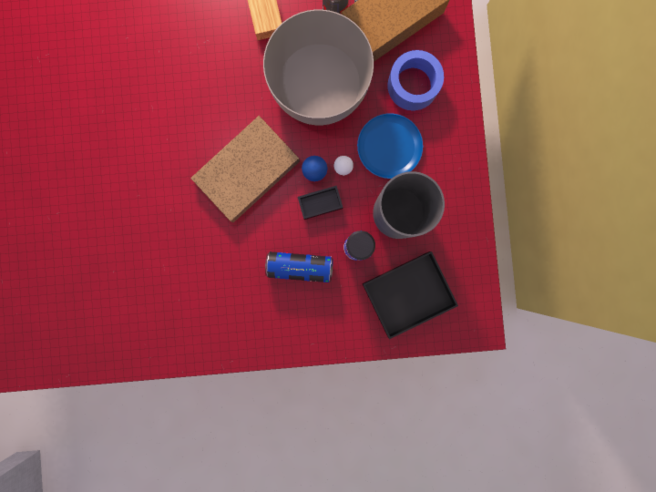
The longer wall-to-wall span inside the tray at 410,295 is 148 millimetres.
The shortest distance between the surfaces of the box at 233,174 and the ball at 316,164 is 12 millimetres.
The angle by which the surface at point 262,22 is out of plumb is 90 deg.
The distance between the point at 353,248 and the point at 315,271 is 116 millimetres.
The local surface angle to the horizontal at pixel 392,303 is 0 deg.
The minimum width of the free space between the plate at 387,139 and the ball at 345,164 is 19 millimetres.
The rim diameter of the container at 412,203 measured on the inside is 108 millimetres.
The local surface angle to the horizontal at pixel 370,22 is 0 deg.
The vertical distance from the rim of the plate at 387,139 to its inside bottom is 10 millimetres.
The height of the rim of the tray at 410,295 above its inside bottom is 25 millimetres.
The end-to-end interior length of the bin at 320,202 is 76 millimetres.
